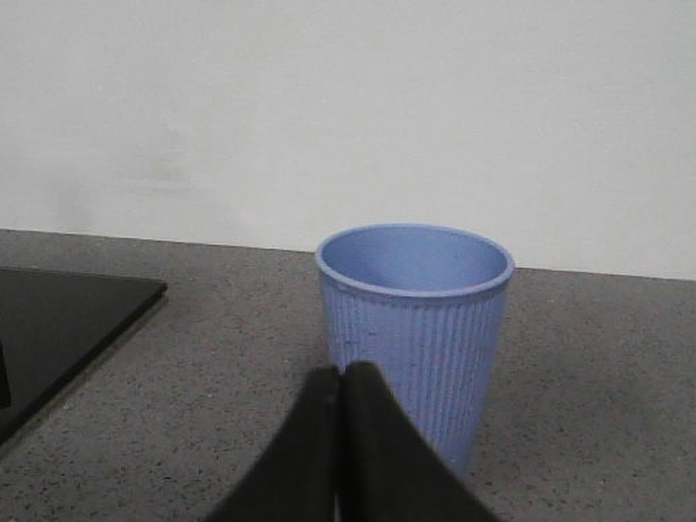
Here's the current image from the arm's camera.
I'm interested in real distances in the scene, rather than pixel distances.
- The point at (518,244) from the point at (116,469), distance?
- 0.370 m.
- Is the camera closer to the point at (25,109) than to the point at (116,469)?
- No.
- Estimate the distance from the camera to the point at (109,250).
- 0.577 m.
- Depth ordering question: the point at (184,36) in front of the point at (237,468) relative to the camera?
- No.
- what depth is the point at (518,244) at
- 0.562 m.
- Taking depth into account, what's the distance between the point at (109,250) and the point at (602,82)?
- 0.425 m.
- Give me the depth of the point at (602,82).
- 0.499 m.
